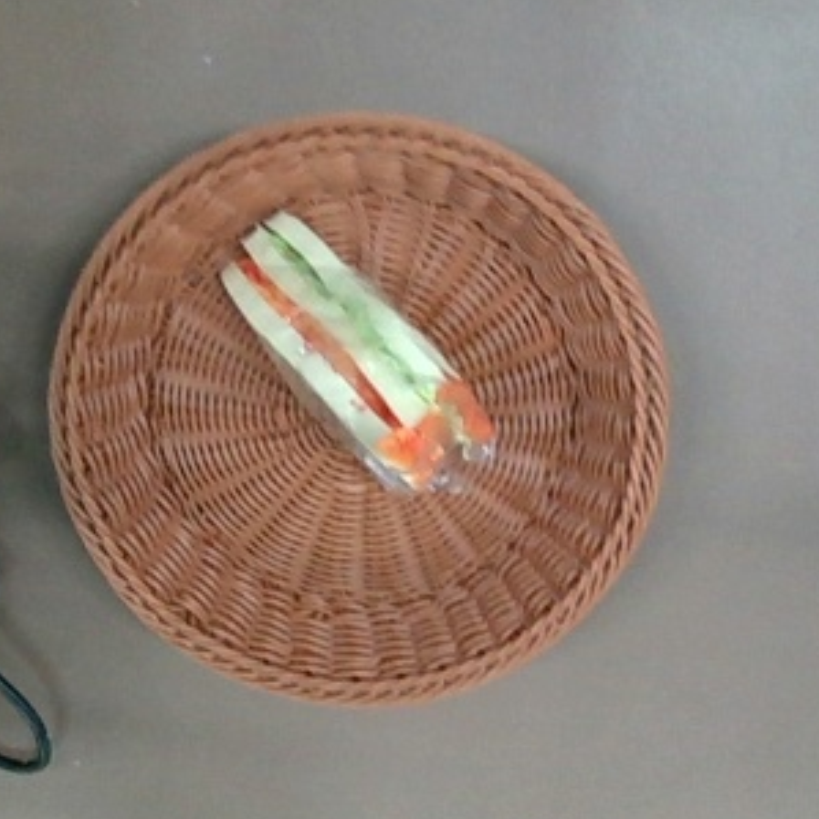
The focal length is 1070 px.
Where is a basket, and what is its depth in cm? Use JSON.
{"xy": [330, 587], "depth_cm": 57.4}
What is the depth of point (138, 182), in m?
0.532
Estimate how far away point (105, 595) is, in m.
0.597
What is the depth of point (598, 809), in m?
0.629
